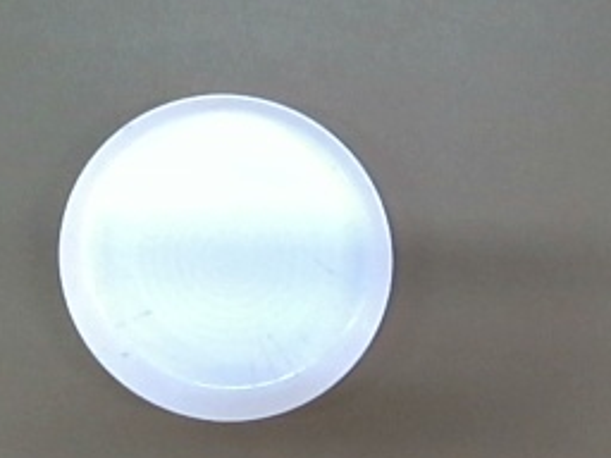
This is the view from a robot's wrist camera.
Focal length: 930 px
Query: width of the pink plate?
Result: 18.6 cm
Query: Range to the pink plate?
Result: 52.5 cm
